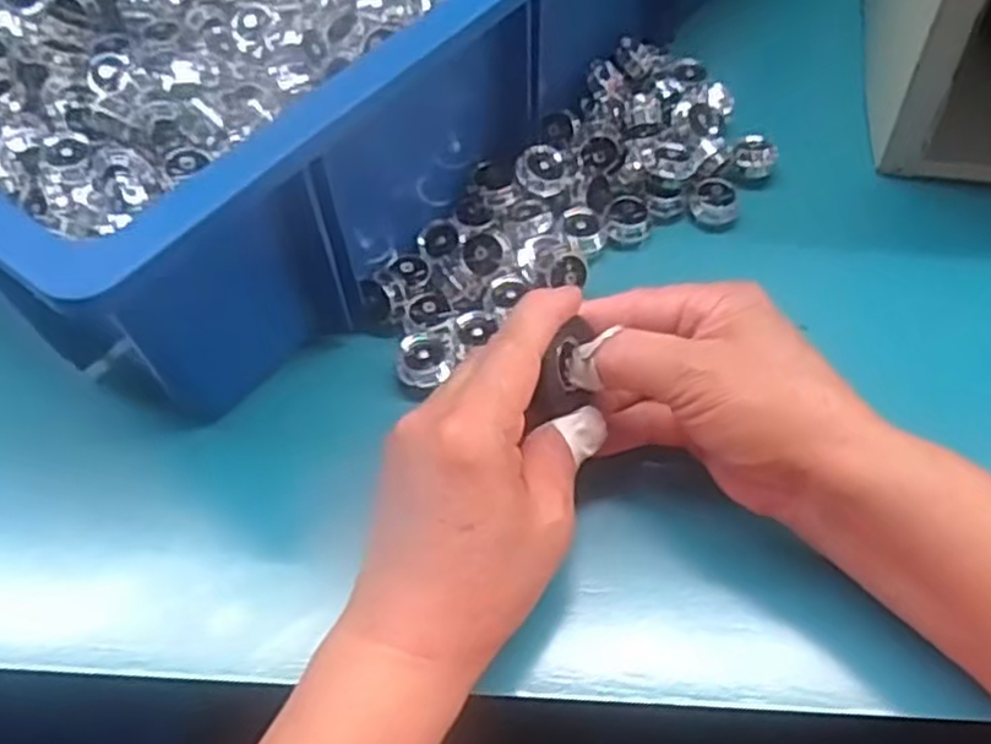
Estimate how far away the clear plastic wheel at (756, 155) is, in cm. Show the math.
Edge pixels: (753, 133), (753, 182)
Actual span ≈ 2.6 cm
Span in pixels = 182 - 133 = 49 px
Focal length ≈ 860 px
Depth = focal length * actual span / span in pixels = 860 * 2.6 / 49 = 45.6 cm
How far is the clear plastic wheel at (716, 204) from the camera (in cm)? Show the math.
Edge pixels: (714, 176), (714, 231)
Actual span ≈ 2.7 cm
Span in pixels = 231 - 176 = 55 px
Depth = focal length * actual span / span in pixels = 860 * 2.7 / 55 = 42.2 cm
